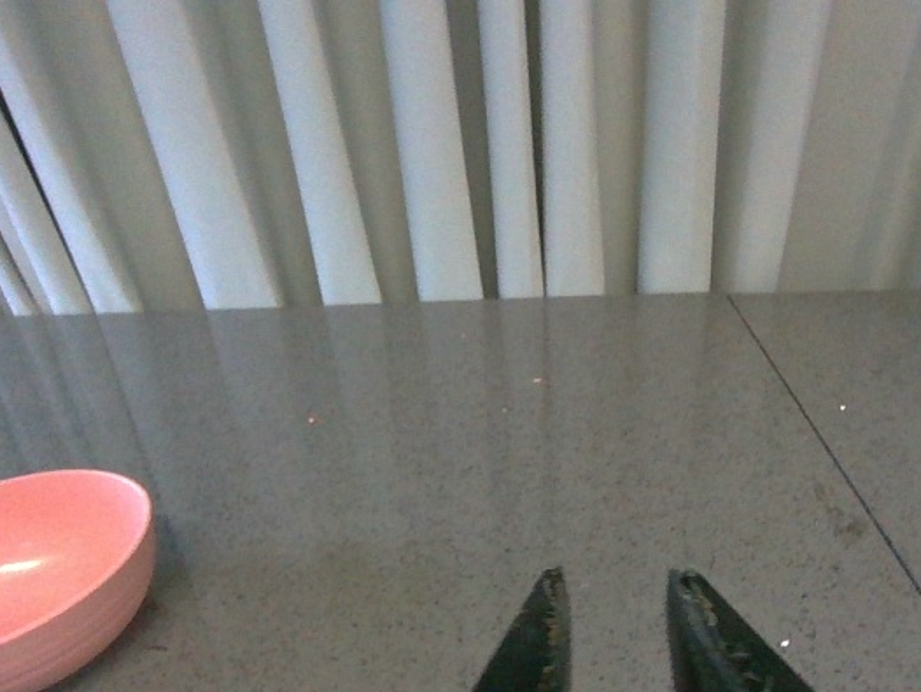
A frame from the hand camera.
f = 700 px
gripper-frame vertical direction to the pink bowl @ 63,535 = down
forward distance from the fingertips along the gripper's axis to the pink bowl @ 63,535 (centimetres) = 21.9
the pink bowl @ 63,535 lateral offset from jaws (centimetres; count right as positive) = -26.5
